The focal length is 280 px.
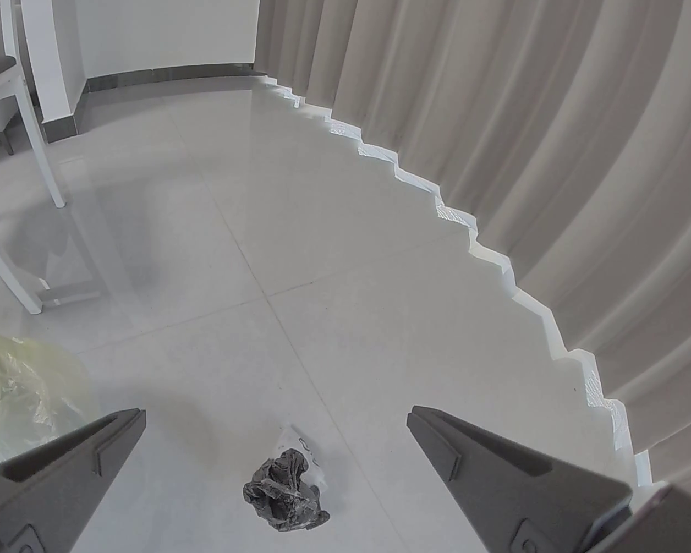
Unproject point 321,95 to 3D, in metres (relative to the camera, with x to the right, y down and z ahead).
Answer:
(-0.081, -0.895, 1.276)

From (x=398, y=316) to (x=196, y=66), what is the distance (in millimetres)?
1952

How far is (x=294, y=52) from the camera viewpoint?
131.5 cm

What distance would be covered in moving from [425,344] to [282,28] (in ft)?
5.945

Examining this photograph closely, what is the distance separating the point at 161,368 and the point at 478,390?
1.984ft

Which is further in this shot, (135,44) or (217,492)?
(135,44)

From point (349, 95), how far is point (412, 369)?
1.134 meters

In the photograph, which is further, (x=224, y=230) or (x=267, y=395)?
(x=224, y=230)

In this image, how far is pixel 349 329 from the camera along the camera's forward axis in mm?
562

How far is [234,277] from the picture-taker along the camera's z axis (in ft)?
1.824

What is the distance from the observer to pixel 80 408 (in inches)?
7.23

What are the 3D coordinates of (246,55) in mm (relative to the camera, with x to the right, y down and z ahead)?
(-594, -1516, 1555)

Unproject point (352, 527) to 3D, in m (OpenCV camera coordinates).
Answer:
(0.032, 0.366, 0.345)

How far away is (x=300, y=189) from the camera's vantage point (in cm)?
83.6

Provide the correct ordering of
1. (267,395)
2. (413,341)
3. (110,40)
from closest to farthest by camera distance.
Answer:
(267,395), (413,341), (110,40)

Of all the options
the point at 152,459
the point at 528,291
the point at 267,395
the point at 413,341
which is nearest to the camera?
the point at 152,459

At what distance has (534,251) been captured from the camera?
0.753 m

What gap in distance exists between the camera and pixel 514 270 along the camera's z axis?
0.824 meters

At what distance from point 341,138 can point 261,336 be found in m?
1.010

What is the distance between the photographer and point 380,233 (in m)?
0.794

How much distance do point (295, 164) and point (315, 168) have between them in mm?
70

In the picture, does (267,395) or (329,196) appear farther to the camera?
(329,196)

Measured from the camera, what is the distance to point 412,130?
95.7 centimetres
